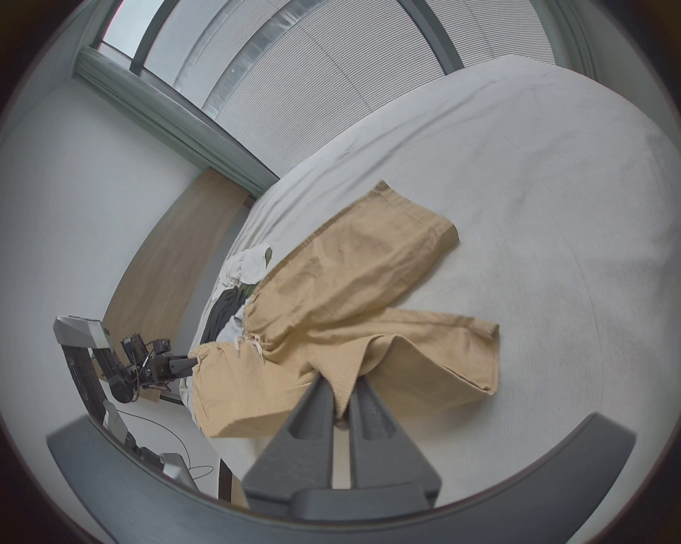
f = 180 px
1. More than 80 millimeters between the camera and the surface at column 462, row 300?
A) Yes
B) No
A)
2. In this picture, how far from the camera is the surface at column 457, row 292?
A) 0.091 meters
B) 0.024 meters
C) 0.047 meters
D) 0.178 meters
D)
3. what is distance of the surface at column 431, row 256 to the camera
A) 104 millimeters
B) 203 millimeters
B)
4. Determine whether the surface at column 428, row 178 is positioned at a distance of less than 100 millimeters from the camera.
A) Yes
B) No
B)
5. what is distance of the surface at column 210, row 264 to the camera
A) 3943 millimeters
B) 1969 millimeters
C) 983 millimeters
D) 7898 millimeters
C)
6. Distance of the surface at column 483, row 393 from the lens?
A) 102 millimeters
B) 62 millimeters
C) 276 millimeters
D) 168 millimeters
A)
